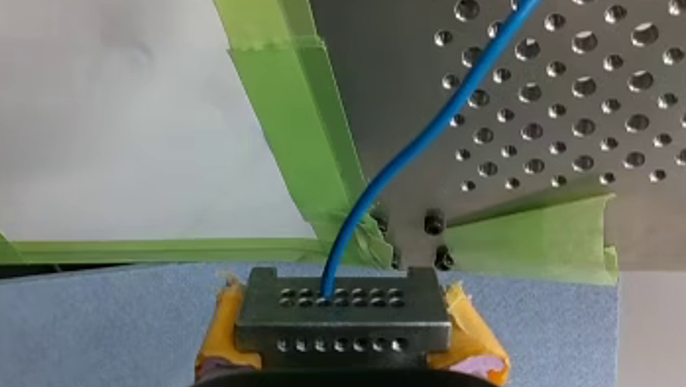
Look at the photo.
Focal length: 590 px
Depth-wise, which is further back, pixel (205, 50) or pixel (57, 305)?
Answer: pixel (57, 305)
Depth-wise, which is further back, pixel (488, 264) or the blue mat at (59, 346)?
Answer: the blue mat at (59, 346)
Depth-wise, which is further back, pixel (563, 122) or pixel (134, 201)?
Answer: pixel (134, 201)
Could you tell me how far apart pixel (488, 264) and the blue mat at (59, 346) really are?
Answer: 34.7 centimeters
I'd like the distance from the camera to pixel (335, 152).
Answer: 29.3 centimeters
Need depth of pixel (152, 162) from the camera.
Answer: 33.1 centimeters
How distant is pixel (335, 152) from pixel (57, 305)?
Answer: 28.1 centimeters
